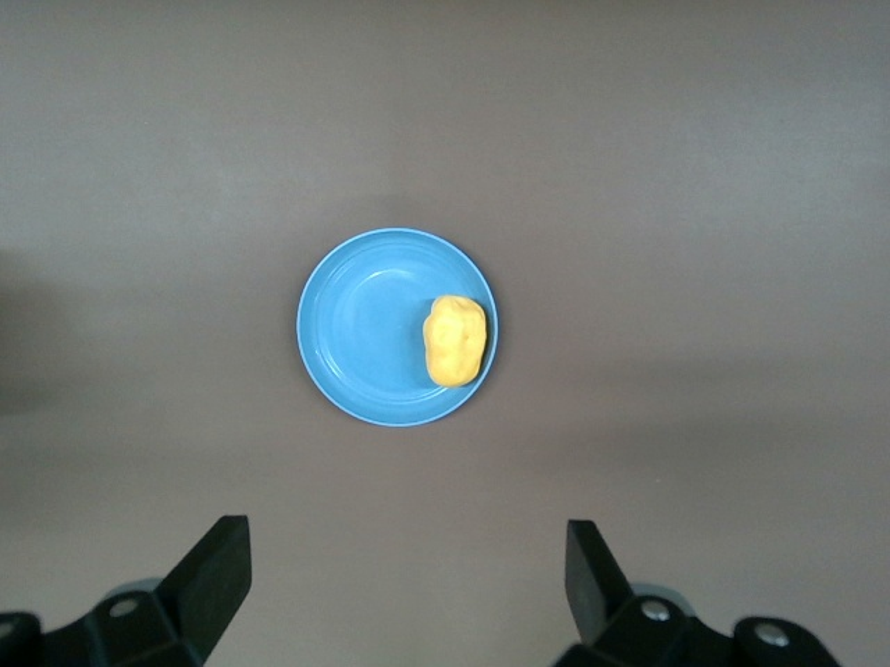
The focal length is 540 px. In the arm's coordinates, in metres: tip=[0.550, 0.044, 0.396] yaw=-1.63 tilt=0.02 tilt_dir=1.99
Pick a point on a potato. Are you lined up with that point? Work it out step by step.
Potato: at (455, 341)
Where the gripper would land: (441, 352)
Error right in the image: about 0.013 m
Error up in the image: about 0.010 m
Image right, in the arm's axes = (cos(yaw), sin(yaw)) = (cos(-1.63), sin(-1.63)) = (-0.059, -0.998)
Image up, in the arm's axes = (-sin(yaw), cos(yaw)) = (0.998, -0.059)
Move = error right * image right + error up * image up = 0.013 * (-0.059, -0.998) + 0.010 * (0.998, -0.059) = (0.009, -0.014) m
Goal = tip + move = (0.550, 0.044) + (0.009, -0.014) = (0.559, 0.030) m
Distance to move = sqrt(0.009^2 + (-0.014)^2) = 0.017 m
Lined up (within 0.02 m)? 0.017 < 0.02, so yes
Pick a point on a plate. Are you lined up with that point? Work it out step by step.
Plate: at (349, 334)
Where the gripper would land: (441, 352)
Error right in the image: about -0.095 m
Error up in the image: about 0.012 m
Image right, in the arm's axes = (cos(yaw), sin(yaw)) = (cos(-1.63), sin(-1.63)) = (-0.059, -0.998)
Image up, in the arm's axes = (-sin(yaw), cos(yaw)) = (0.998, -0.059)
Move = error right * image right + error up * image up = -0.095 * (-0.059, -0.998) + 0.012 * (0.998, -0.059) = (0.018, 0.094) m
Goal = tip + move = (0.550, 0.044) + (0.018, 0.094) = (0.568, 0.138) m
Distance to move = sqrt(0.018^2 + 0.094^2) = 0.096 m
Lined up (within 0.02 m)? 0.096 >= 0.02, so no
